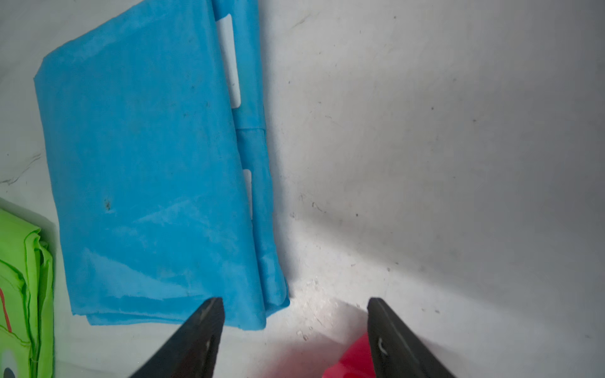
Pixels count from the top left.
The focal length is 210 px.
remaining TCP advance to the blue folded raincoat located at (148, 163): 8.4 centimetres.
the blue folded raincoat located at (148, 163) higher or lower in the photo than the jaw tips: Higher.
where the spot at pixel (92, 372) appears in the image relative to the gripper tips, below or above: Below.
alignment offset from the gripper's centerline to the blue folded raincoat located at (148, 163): Left: 11.1 centimetres, up: 3.4 centimetres.
